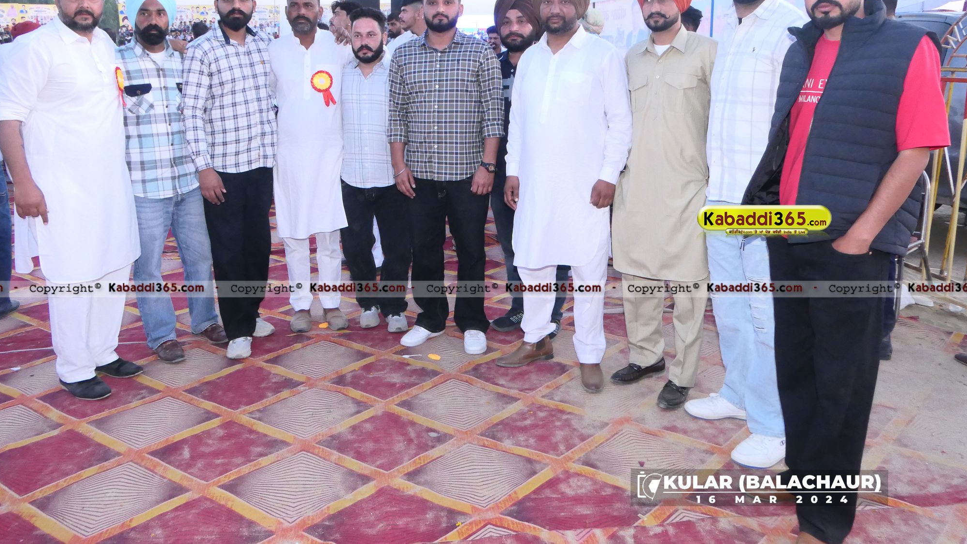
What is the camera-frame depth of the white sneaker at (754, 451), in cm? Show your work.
Edge pixels: (732, 450), (784, 457)
Physical span across the line of sight ≈ 18.0 cm
Span in the image = √((784 - 732)² + (457 - 450)²) = 52 px
Focal length ≈ 730 px
Distance = focal length × physical span / span in the image = 730 × 18.0 / 52 = 252.7 cm
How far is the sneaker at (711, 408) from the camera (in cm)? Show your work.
Edge pixels: (685, 409), (743, 409)
Physical span across the line of sight ≈ 22.8 cm
Span in the image = 743 - 685 = 58 px
Distance = focal length × physical span / span in the image = 730 × 22.8 / 58 = 287.0 cm
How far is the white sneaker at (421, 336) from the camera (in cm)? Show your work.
Edge pixels: (400, 343), (442, 333)
Physical span across the line of sight ≈ 21.3 cm
Span in the image = √((442 - 400)² + (343 - 333)²) = 43 px
Distance = focal length × physical span / span in the image = 730 × 21.3 / 43 = 361.6 cm
